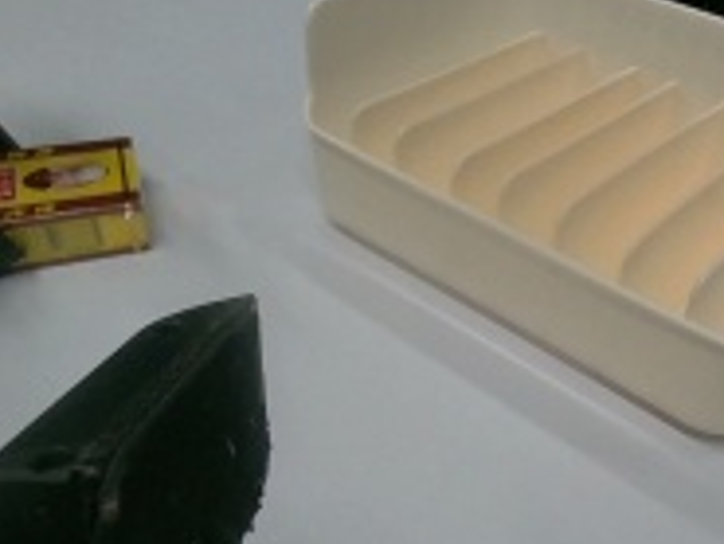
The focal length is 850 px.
- Depth to the cream ribbed tray located at <506, 252>, please. Use cm. Roughly is fine. Number only.
= 30
- Quick sanity check: the spot at pixel <279, 283> more than 60cm out from the camera?
= No
- Which is the closer of the two, the spot at pixel <440, 514> or the spot at pixel <428, 158>?
= spot at pixel <440, 514>
- I'd like the distance from the camera to the spot at pixel <268, 91>. Use cm. Roughly is fine. Number only.
= 50
- The spot at pixel <236, 84> is how far from the camera? Use cm. Roughly is fine. Number only.
= 51
- what depth is the spot at pixel <291, 448> at
Use cm. Roughly is fine. Number only.
= 29
- Can you estimate how far the cream ribbed tray located at <506, 252> is from the spot at pixel <440, 514>? Use cm. Roughly is fine. Number only.
= 9
